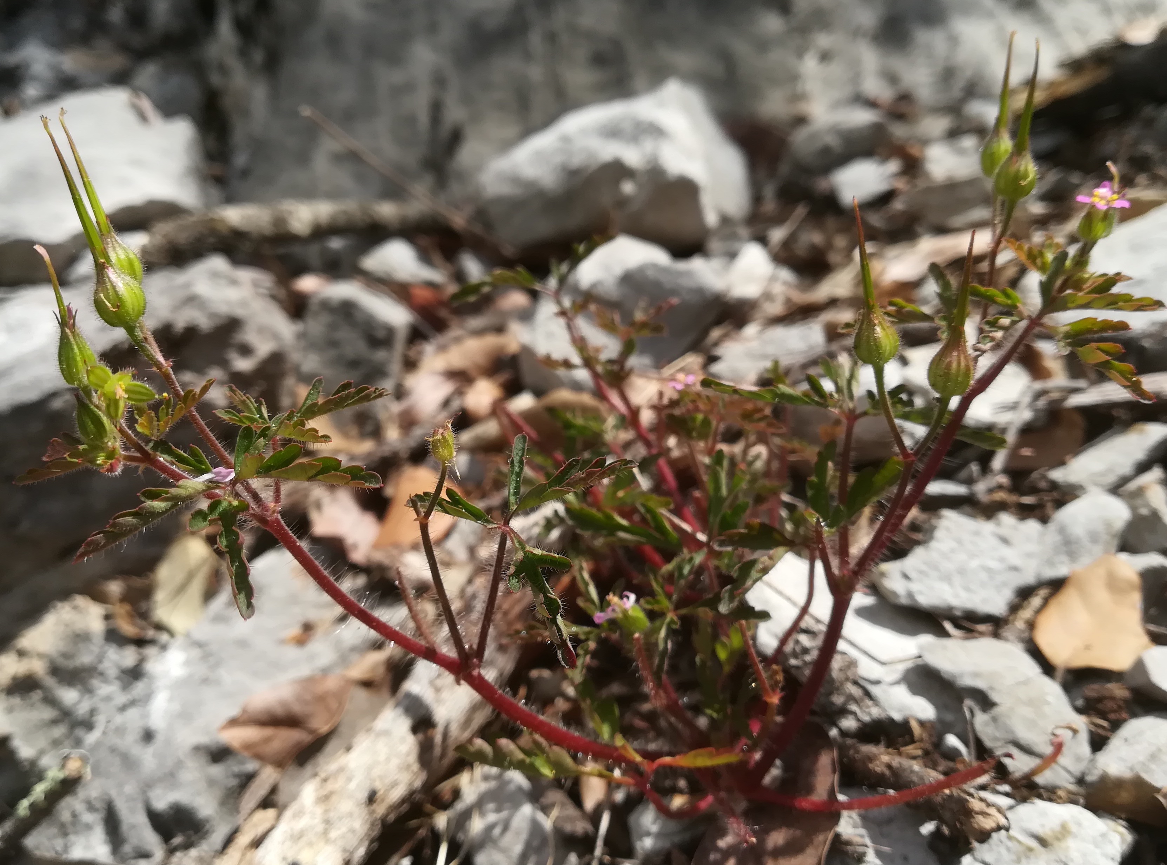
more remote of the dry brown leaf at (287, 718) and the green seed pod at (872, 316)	the dry brown leaf
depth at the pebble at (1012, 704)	0.13 m
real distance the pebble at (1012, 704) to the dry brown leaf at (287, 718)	0.12 m
